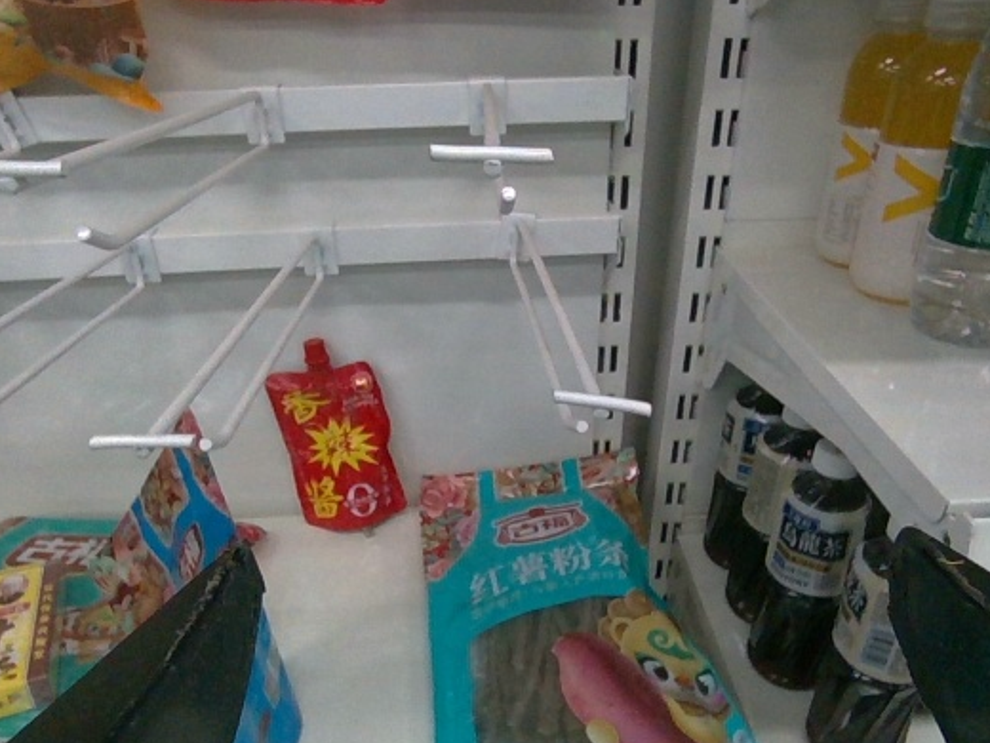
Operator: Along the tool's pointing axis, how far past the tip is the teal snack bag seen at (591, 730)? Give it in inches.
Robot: Something like 8.7 inches.
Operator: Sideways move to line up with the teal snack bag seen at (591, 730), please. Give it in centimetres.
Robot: Something like 4.9 centimetres to the right.
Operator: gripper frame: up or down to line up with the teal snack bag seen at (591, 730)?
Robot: The gripper should go down.
